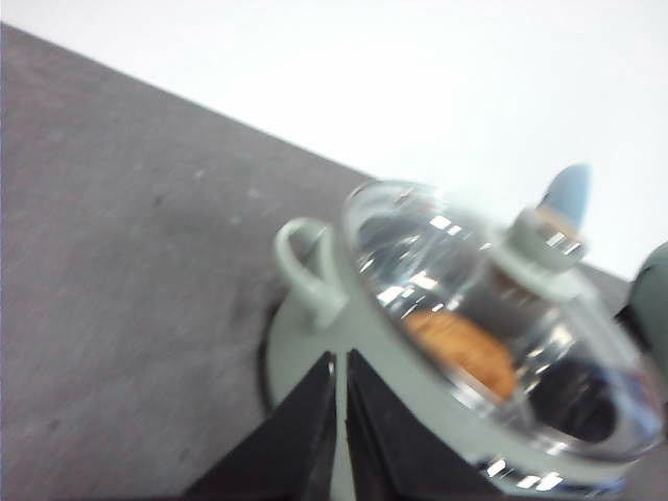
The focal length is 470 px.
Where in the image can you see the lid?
[492,314]

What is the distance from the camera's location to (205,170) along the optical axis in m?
0.559

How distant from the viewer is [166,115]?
62.8 centimetres

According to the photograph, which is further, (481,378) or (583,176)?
(583,176)

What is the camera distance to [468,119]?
77.2 cm

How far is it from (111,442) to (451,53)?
2.155ft

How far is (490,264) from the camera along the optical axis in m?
0.312

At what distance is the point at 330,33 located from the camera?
66.9 cm

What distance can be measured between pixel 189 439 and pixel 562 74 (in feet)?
2.424

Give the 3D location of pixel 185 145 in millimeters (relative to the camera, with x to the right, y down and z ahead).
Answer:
(-200, -129, 587)

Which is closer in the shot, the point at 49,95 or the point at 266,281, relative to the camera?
the point at 266,281

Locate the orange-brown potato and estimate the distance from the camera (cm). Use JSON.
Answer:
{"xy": [463, 350], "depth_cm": 32.4}

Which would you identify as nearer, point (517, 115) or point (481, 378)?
point (481, 378)

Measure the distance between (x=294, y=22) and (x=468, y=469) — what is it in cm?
68.1

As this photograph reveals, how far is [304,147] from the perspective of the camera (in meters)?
0.763

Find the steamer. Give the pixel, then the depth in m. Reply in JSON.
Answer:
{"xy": [312, 314], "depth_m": 0.281}

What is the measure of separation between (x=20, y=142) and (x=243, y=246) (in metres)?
0.224

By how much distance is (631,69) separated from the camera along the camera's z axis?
0.754 m

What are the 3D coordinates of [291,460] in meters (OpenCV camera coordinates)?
(-0.009, 0.035, 0.079)

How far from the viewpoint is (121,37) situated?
2.102 feet
